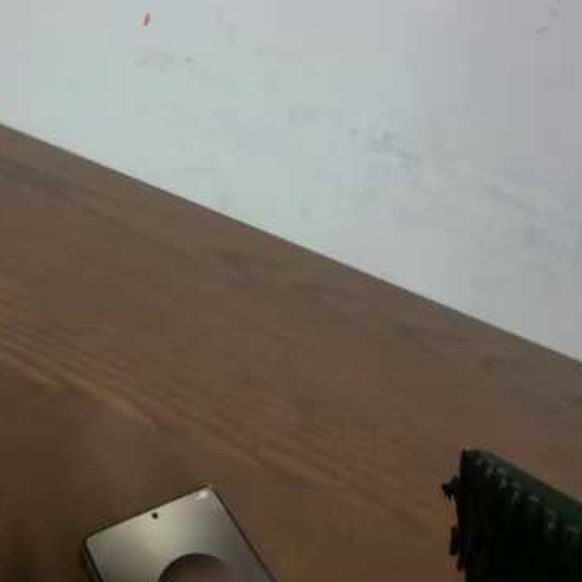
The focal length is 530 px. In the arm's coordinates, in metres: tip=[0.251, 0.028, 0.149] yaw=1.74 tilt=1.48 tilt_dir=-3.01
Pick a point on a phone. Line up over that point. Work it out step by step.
Phone: at (177, 544)
Where the gripper would land: below the image
Offset right in the image ≈ 0.037 m
Offset up in the image ≈ 0.088 m
Image right, in the arm's axes = (cos(yaw), sin(yaw)) = (cos(1.74), sin(1.74)) = (-0.168, 0.986)
Image up, in the arm's axes = (-sin(yaw), cos(yaw)) = (-0.986, -0.168)
Move = offset right * image right + offset up * image up = 0.037 * (-0.168, 0.986) + 0.088 * (-0.986, -0.168) = (-0.093, 0.022) m
New position = tip + move = (0.251, 0.028) + (-0.093, 0.022) = (0.158, 0.050) m
Distance to move = sqrt((-0.093)^2 + 0.022^2) = 0.096 m
Lined up before moving (within 0.02 m)? 0.096 >= 0.02, so no
